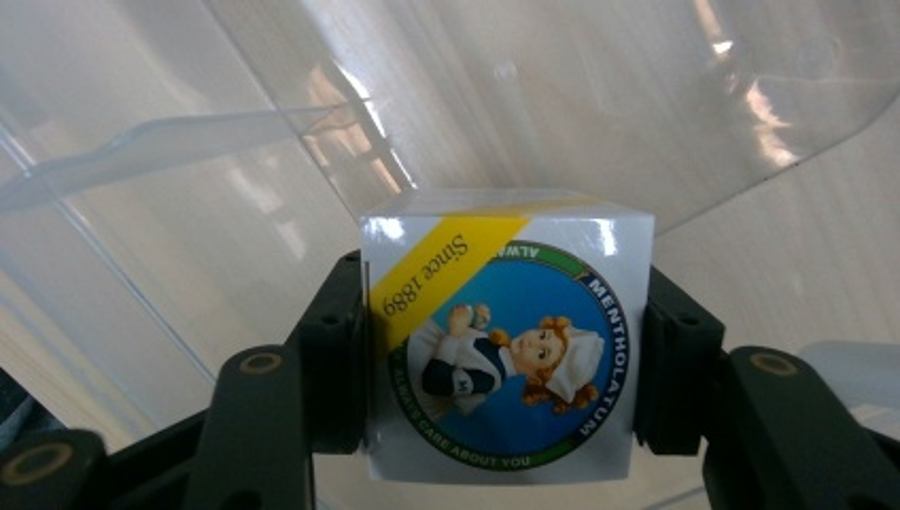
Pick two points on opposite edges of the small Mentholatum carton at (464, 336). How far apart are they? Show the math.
Physical span ≈ 4.7 cm
Edges: (370, 336), (639, 336)
Span in pixels = 639 − 370 = 269 px
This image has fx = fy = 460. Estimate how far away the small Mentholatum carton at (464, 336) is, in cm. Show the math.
Distance from the camera = focal length × physical span / span in pixels = 460 × 4.7 / 269 = 8.0 cm
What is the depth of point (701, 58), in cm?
13.9
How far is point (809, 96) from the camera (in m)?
0.141
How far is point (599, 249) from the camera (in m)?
0.077
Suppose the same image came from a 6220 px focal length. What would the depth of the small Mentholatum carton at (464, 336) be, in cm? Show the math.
Distance from the camera = focal length × physical span / span in pixels = 6220 × 4.7 / 269 = 108.7 cm
